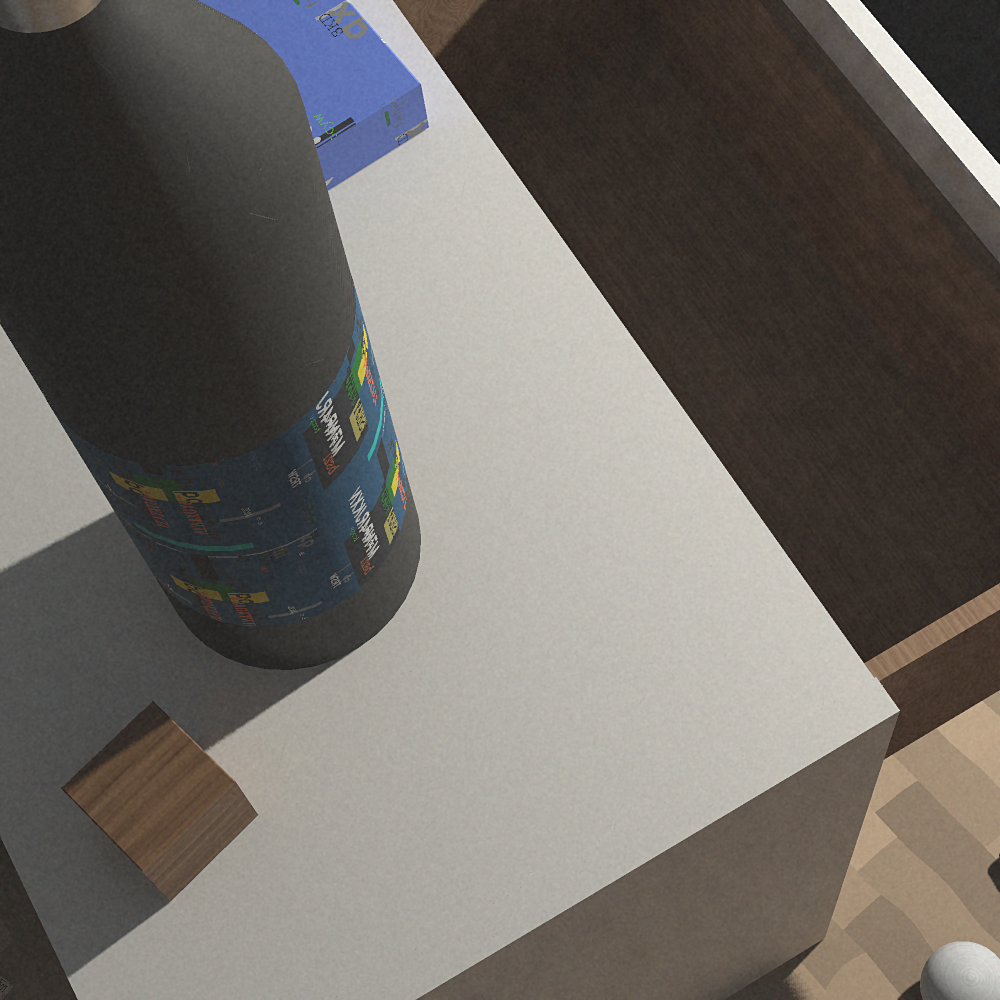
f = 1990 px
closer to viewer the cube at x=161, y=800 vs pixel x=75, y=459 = the cube at x=161, y=800
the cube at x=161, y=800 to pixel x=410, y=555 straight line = 11cm
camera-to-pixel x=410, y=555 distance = 65cm
